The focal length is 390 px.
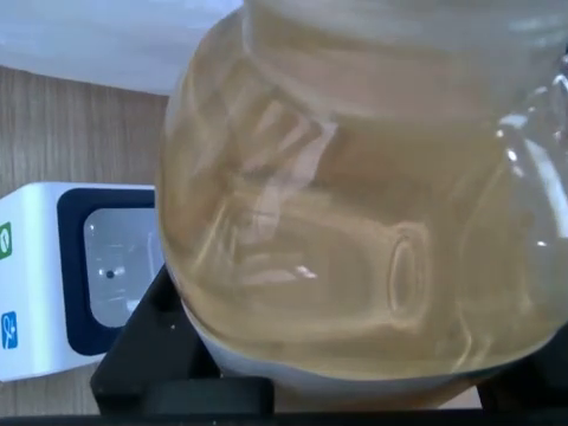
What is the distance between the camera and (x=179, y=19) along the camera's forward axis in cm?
28.2

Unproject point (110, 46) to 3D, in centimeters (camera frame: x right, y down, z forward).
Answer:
(-12.0, -11.6, 26.9)

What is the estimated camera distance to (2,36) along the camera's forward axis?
0.230m

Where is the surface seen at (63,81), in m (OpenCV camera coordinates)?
(-0.143, -0.086, 0.253)

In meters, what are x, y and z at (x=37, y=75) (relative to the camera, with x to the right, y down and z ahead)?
(-0.153, -0.086, 0.241)

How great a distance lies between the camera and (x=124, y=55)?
279 millimetres

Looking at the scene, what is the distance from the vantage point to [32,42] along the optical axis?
9.49 inches

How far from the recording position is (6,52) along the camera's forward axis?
0.237 meters

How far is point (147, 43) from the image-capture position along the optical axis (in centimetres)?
28.1

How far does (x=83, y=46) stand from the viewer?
26.0 cm

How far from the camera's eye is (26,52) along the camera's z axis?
24.3 centimetres

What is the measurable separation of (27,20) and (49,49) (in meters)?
0.020

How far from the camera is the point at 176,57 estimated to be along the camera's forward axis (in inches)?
11.75
